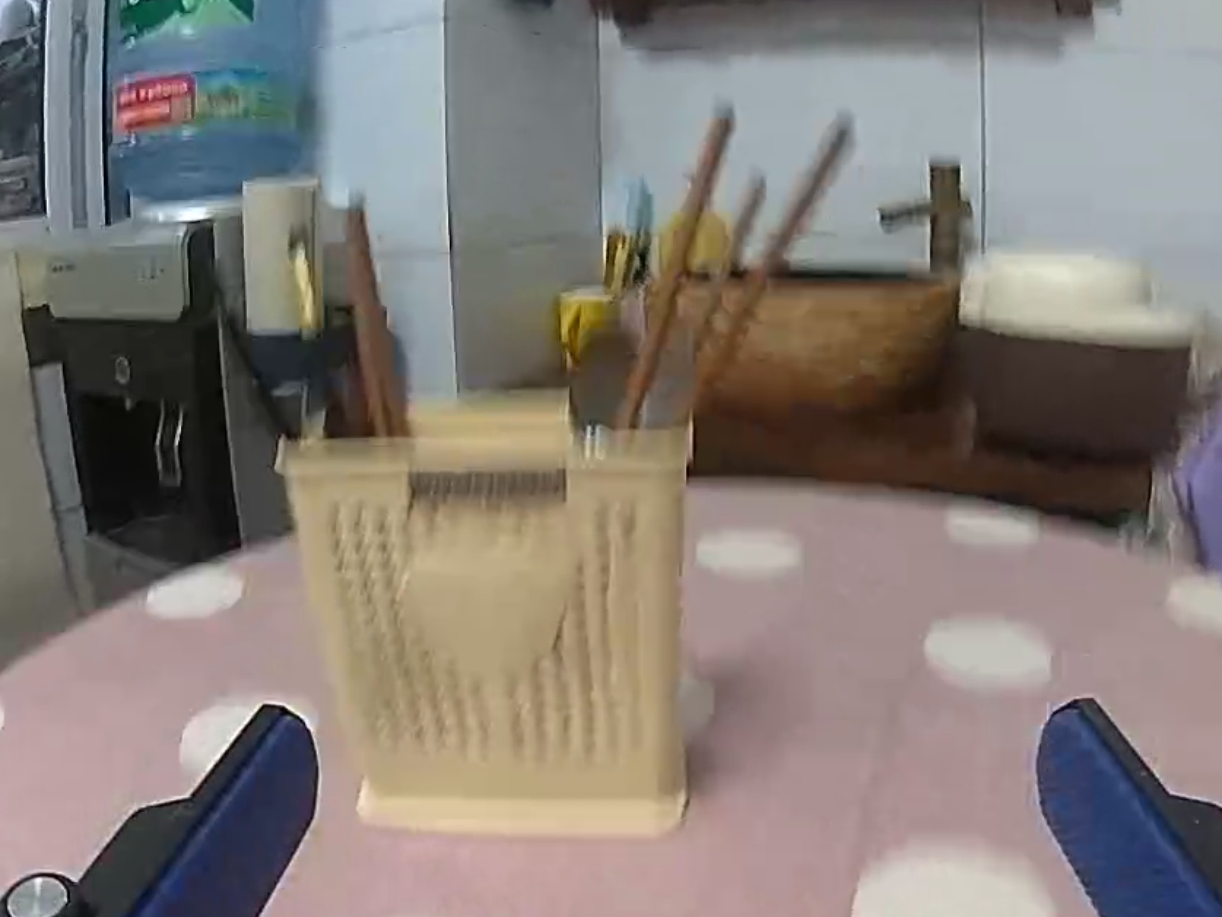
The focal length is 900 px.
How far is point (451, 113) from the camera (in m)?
1.01
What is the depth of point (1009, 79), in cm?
111.4
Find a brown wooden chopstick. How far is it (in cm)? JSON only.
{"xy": [783, 232], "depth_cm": 28.0}
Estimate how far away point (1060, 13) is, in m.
1.06
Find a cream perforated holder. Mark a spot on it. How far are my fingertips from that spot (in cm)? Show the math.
Where the fingertips would meet: at (683, 701), depth ≈ 12.9 cm
Cream perforated holder: at (491, 568), depth ≈ 29.4 cm
Ahead = object depth − fingertip depth = 29.4 − 12.9 = 16.5 cm
Right of the fingertips ≈ -6.3 cm
Down from the fingertips ≈ 0.2 cm
Distance = √(ahead² + right² + down²) = √(16.5² + (-6.3)² + 0.2²) = 17.7 cm
